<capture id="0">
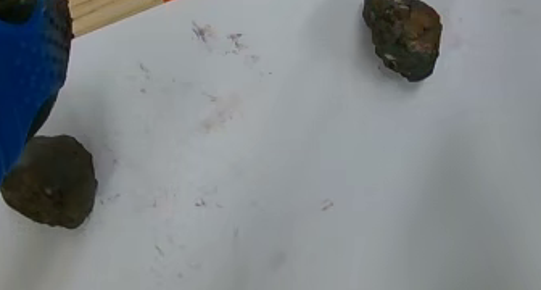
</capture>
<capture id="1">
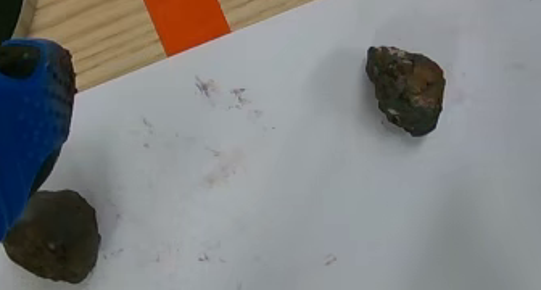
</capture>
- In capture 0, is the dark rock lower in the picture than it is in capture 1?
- no
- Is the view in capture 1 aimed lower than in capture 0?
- no
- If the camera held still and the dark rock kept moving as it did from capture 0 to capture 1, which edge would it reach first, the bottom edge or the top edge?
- the bottom edge
